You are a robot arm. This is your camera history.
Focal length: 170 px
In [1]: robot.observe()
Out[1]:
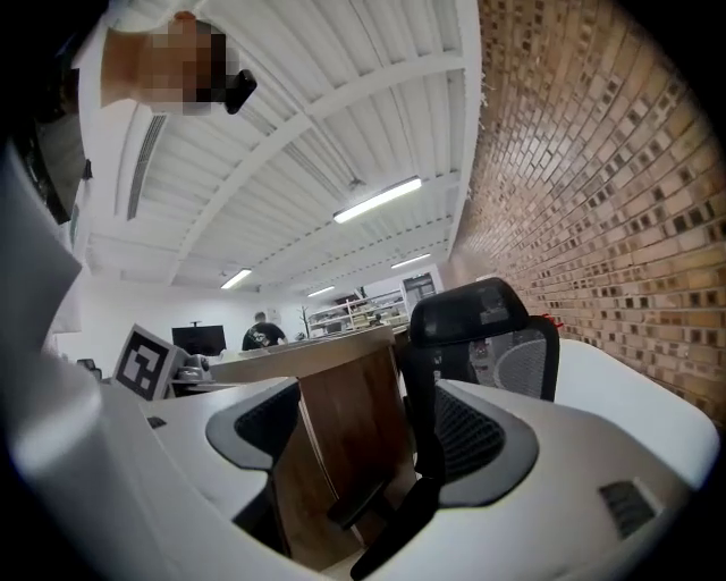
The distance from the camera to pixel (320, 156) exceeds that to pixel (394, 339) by 0.94 metres.
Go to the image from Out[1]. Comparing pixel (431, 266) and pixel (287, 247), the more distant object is pixel (431, 266).
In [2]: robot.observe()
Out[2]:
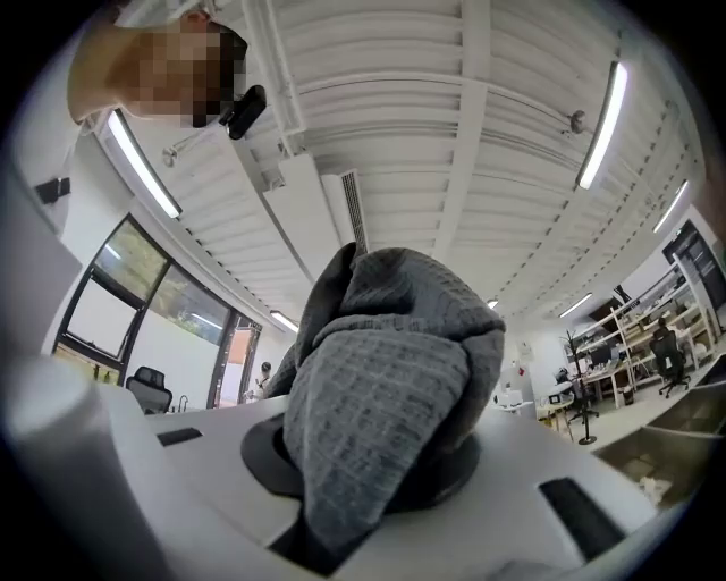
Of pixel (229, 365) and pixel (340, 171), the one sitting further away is pixel (229, 365).
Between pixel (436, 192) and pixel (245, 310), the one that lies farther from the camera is pixel (245, 310).
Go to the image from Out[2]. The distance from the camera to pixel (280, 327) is 4.11 metres.
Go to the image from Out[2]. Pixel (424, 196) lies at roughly 1.54 metres from the camera.
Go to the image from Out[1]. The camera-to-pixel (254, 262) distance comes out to 3.53 metres.
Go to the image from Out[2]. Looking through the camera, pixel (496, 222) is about 1.72 metres away.
